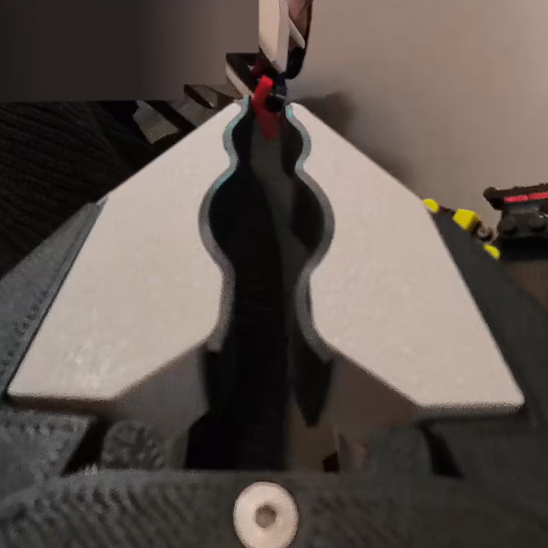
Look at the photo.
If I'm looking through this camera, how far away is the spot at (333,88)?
Its depth is about 287 mm.
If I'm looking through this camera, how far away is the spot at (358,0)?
Its depth is about 311 mm.
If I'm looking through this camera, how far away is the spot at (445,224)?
Its depth is about 92 mm.
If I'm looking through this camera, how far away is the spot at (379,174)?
Its depth is about 102 mm.
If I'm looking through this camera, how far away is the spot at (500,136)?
Its depth is about 205 mm.
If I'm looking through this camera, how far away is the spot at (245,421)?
Its depth is about 201 mm.
